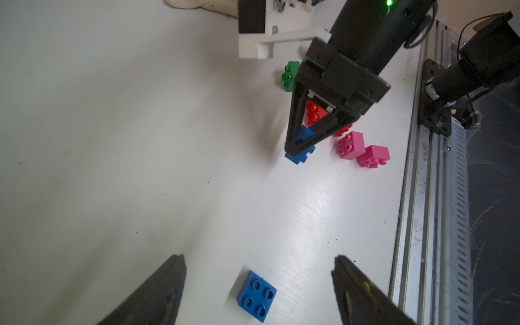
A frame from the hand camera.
Q: If x runs from the photo's left edge rightward, is the blue brick seen at (257,293)'s x minus the pink brick seen at (351,145)'s x negative?
A: Yes.
Q: In a re-render with exponential distance fog, which would show weaker contrast, the lime-on-green brick seen at (286,78) or the blue brick seen at (257,293)?
A: The lime-on-green brick.
Q: If the blue brick seen at (257,293) started tipping sideways toward the pink brick seen at (351,145), which side of the blue brick seen at (257,293), right or left as the camera sees it, would need a brace?
A: Right.
Q: If a fog effect that thickens with distance were added to this image, which of the lime-on-green brick seen at (286,78) or the blue brick seen at (257,293) would look more washed out?
A: The lime-on-green brick.
